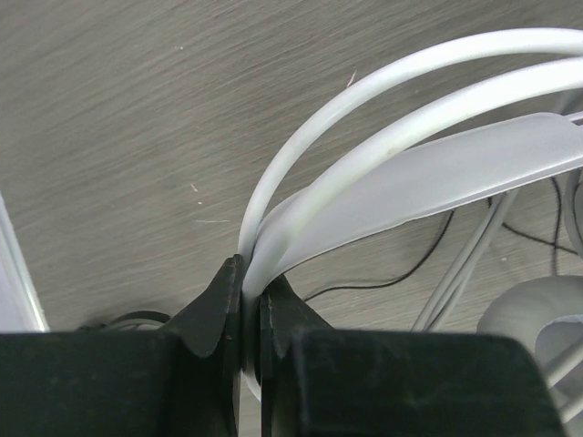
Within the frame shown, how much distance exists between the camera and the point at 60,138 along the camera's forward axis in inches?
16.90

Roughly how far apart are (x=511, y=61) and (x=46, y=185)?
496 millimetres

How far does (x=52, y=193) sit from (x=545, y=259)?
0.515 m

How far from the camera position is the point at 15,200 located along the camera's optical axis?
44.7 centimetres

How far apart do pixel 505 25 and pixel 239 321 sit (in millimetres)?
379

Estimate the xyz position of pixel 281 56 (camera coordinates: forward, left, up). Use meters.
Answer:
(0.385, 0.010, 0.158)

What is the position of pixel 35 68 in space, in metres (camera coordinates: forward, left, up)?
(0.426, 0.295, 0.173)

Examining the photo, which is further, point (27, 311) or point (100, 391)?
point (27, 311)

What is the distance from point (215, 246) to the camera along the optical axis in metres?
0.414

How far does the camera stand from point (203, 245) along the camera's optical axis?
41.6cm

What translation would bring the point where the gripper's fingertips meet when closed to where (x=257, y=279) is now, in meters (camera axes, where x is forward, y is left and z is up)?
(-0.043, -0.007, 0.002)

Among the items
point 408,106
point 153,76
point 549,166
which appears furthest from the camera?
point 153,76

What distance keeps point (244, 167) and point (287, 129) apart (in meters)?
0.058

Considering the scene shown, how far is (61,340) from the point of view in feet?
0.103

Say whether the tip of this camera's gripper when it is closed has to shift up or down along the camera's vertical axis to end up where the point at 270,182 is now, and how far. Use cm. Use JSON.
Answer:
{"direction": "up", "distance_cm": 3.0}

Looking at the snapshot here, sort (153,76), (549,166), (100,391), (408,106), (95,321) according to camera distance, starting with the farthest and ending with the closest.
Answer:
(95,321) → (153,76) → (408,106) → (549,166) → (100,391)

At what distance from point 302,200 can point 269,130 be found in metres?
0.304

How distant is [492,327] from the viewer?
0.667 ft

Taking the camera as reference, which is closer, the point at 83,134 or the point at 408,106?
the point at 408,106

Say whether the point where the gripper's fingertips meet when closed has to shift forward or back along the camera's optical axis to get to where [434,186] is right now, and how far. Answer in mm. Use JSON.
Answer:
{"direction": "back", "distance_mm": 43}

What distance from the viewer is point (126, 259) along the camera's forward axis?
432 mm

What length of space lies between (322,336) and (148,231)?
16.60 inches

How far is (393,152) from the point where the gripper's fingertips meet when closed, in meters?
0.077

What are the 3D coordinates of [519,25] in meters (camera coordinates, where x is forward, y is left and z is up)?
(0.354, -0.194, 0.166)

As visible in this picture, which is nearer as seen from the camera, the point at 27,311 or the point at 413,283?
the point at 413,283

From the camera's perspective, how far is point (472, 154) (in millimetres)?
107

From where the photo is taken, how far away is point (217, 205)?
40.9 centimetres
